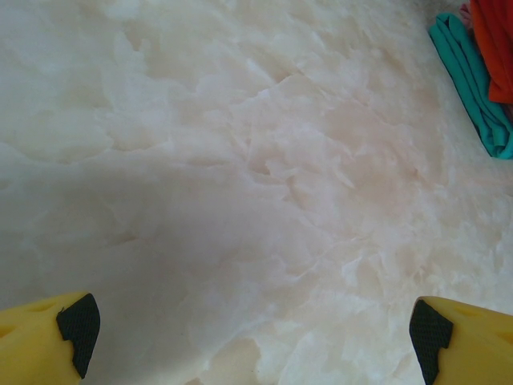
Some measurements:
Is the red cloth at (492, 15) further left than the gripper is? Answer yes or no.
No
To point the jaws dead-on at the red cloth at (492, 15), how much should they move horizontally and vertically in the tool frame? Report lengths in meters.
0.266 m right, 0.099 m up
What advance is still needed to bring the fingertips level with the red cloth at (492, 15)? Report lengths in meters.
0.334 m
